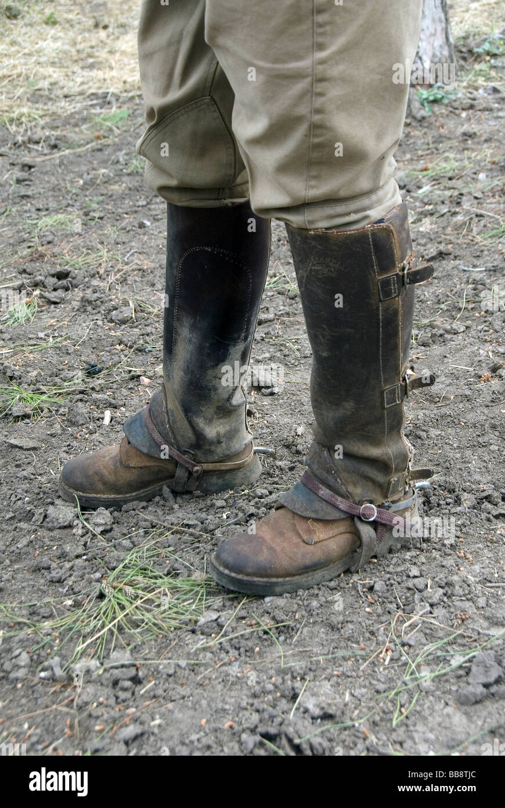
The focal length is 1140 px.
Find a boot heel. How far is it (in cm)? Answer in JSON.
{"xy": [230, 478], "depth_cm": 158.5}
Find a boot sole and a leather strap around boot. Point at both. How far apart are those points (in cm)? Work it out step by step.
Boot sole: pixel (296, 580), depth ≈ 136.9 cm
Leather strap around boot: pixel (365, 514), depth ≈ 137.9 cm
Gap across the image ≈ 11.5 cm
Depth gap = 137.9 - 136.9 = 1.0 cm
Straight-line distance = sqrt(gap across the image^2 + depth gap^2) = sqrt(11.5^2 + 1.0^2) = 11.5 cm
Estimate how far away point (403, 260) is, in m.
1.282
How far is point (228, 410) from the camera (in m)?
1.546
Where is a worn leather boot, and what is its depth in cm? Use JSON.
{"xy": [346, 414], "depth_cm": 134.1}
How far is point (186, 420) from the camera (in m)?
1.540
